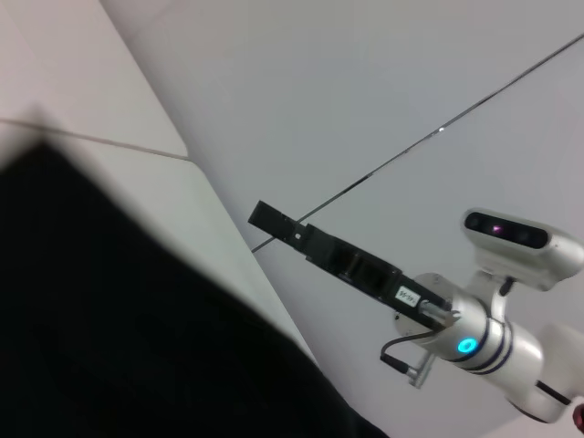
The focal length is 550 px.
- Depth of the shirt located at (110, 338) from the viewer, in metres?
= 0.413
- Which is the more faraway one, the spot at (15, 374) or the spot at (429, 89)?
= spot at (429, 89)
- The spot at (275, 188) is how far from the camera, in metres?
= 0.816
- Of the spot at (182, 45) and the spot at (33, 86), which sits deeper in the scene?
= spot at (182, 45)
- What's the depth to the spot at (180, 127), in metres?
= 0.845
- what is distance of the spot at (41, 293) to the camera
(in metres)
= 0.375
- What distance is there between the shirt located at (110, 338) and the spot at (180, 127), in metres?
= 0.491
